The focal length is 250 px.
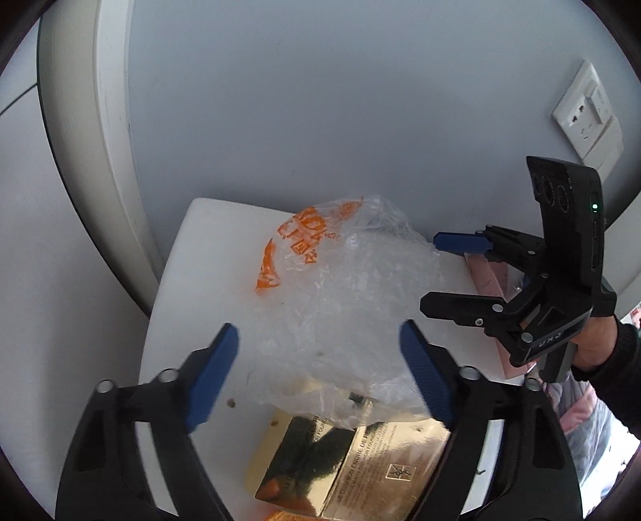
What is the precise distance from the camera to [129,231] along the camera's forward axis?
186mm

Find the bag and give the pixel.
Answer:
[353,305]

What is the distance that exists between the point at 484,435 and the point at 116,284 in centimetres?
36.9

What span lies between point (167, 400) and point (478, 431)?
0.097 m

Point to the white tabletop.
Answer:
(188, 280)

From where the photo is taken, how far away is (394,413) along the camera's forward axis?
114 mm

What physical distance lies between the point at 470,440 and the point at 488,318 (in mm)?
83

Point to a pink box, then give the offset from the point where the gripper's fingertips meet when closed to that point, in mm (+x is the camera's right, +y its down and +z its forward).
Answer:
[491,276], offset (190, -20, 93)

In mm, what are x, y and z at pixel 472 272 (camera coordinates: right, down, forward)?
(177, 11, 244)

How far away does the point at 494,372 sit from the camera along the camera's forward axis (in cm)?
18.7

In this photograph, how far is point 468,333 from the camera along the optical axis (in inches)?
8.03

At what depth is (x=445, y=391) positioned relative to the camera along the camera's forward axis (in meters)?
0.072

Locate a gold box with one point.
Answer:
(353, 461)

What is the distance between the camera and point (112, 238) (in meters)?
0.191

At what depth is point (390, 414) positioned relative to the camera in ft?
0.372

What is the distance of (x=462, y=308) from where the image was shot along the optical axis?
0.121 metres

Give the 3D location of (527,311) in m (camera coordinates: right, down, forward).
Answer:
(0.117, 0.027, 0.100)

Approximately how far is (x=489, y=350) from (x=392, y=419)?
0.535 ft
